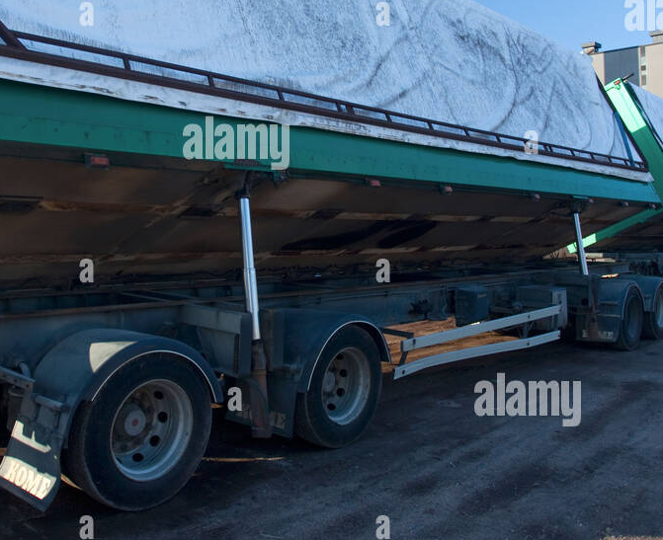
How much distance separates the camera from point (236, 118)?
4642mm

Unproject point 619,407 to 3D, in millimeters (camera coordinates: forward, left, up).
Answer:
(7501, -2758, -1300)

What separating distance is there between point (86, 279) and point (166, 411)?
5.01ft

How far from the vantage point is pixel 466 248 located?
9.61 m

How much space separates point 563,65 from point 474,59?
8.83ft

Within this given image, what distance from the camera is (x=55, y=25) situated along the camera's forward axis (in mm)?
3682

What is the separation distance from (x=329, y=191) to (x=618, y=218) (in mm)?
7792

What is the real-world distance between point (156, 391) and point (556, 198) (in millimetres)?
6377

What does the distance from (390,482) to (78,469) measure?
2.18 meters

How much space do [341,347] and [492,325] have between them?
130 inches

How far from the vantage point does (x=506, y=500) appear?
16.1 feet

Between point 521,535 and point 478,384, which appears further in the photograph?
point 478,384

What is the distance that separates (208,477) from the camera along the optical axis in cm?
506

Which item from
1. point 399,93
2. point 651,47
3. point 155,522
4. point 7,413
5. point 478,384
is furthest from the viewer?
point 651,47

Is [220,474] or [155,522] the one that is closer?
[155,522]

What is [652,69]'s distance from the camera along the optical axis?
29.8 metres

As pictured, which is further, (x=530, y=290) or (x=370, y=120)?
(x=530, y=290)

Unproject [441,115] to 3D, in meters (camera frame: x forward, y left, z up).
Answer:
(6.71, -1.02, 1.47)

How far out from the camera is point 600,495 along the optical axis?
5.09 metres

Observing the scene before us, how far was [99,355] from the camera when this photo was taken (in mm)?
4081

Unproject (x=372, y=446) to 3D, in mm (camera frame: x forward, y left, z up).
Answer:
(5901, -303, -1393)

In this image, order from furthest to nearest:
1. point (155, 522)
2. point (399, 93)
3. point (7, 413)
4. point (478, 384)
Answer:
point (478, 384), point (399, 93), point (7, 413), point (155, 522)

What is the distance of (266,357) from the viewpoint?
17.2ft
